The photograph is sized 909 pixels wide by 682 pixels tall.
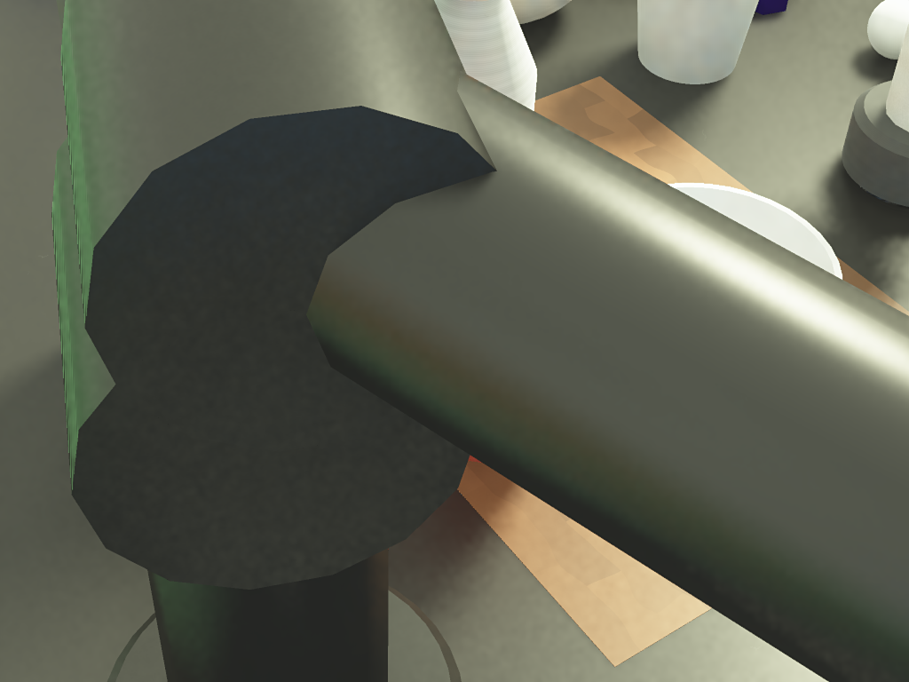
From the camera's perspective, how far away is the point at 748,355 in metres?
0.256

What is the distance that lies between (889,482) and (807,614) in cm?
2.8

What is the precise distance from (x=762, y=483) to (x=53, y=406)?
0.406 metres

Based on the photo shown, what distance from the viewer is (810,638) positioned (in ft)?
0.849

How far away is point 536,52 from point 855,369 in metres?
0.568

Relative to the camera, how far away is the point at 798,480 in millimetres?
250

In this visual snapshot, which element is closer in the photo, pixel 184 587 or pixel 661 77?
pixel 184 587

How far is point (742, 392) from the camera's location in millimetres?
254

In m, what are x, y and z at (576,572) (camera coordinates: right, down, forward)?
(0.045, 0.086, 0.544)

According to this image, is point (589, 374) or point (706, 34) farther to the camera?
point (706, 34)

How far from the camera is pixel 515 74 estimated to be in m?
0.553

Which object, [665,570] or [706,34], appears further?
[706,34]

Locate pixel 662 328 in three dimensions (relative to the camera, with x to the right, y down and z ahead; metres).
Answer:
(0.037, -0.002, 0.259)

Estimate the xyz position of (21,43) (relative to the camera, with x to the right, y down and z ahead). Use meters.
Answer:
(-0.232, -0.159, 0.787)

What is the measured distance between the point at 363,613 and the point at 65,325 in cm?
12.0

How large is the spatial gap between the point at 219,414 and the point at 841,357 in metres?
0.124

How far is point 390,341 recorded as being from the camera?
0.914 feet

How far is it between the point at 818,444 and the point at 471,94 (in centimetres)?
9.7

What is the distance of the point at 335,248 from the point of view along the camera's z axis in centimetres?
27.7

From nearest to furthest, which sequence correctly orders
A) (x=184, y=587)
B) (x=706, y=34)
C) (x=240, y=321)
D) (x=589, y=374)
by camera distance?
(x=589, y=374), (x=240, y=321), (x=184, y=587), (x=706, y=34)

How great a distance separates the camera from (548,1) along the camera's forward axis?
2.563 feet

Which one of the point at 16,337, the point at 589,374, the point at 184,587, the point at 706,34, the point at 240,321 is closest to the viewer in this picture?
the point at 589,374

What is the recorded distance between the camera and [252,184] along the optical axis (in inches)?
10.32
